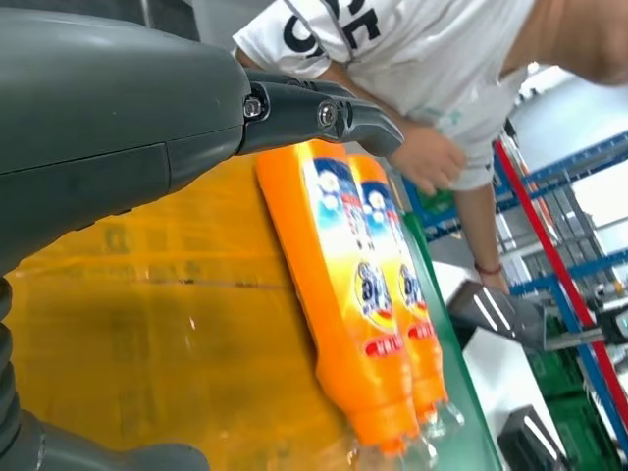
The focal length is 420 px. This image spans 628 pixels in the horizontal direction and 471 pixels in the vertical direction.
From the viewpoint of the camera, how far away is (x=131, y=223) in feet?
0.88

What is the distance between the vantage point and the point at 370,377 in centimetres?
31.9

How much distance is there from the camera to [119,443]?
8.02 inches

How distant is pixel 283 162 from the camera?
14.46 inches

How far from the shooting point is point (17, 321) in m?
0.19
